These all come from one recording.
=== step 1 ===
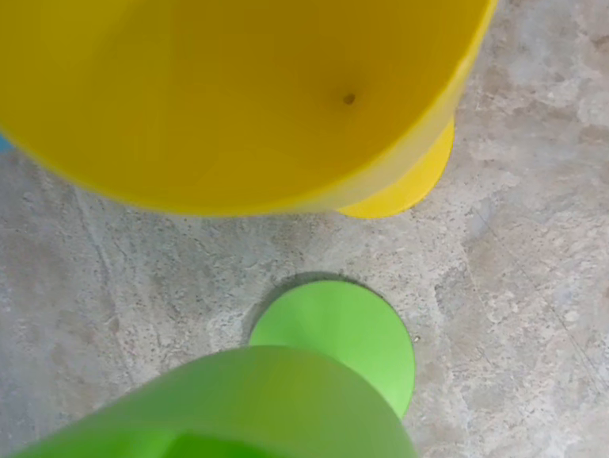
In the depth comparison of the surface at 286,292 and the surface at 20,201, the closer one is the surface at 286,292.
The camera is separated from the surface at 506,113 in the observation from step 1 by 0.222m.
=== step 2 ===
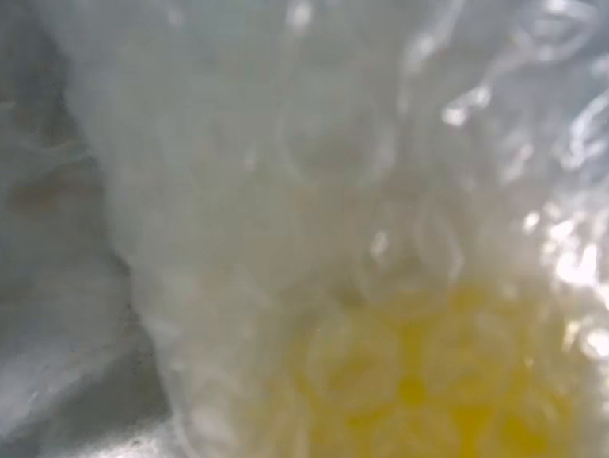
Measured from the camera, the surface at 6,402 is 0.104m away.
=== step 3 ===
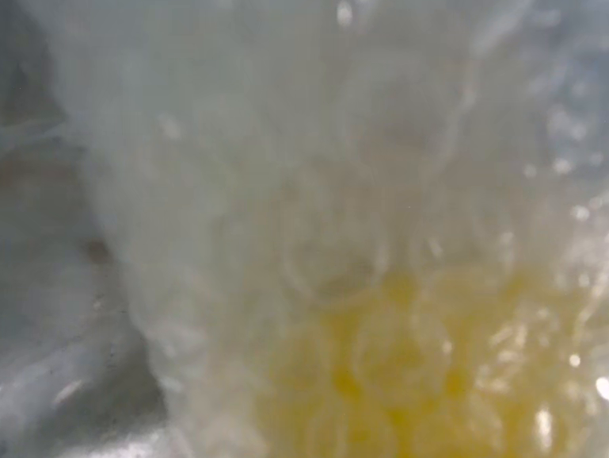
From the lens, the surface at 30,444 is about 0.107m away.
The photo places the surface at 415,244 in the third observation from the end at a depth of 0.235m.
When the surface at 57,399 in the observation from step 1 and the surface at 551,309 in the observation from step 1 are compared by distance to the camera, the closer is the surface at 551,309 in the observation from step 1.
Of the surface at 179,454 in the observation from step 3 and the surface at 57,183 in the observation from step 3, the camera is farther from the surface at 179,454 in the observation from step 3.
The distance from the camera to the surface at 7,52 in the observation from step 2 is 0.092m.
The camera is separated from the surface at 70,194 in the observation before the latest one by 0.100m.
